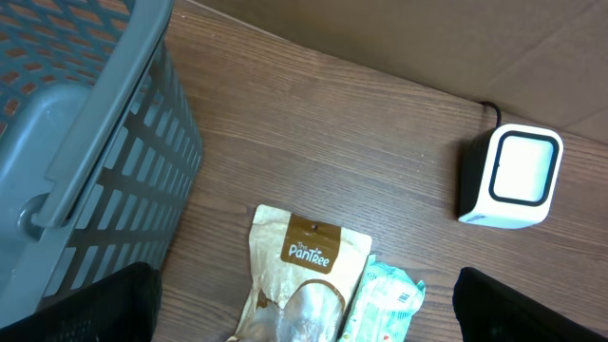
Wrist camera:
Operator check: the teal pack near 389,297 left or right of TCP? right
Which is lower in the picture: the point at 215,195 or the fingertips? the fingertips
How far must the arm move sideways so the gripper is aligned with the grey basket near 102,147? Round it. 10 centimetres left
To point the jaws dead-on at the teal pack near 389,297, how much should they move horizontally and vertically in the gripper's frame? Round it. 10 centimetres right; 23 centimetres down
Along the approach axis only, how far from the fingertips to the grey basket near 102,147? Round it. 7 centimetres
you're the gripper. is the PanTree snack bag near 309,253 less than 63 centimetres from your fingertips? yes
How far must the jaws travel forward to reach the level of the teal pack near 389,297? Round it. 20 centimetres
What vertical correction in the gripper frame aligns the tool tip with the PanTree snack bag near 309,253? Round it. 18 centimetres down
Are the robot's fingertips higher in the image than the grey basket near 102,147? no
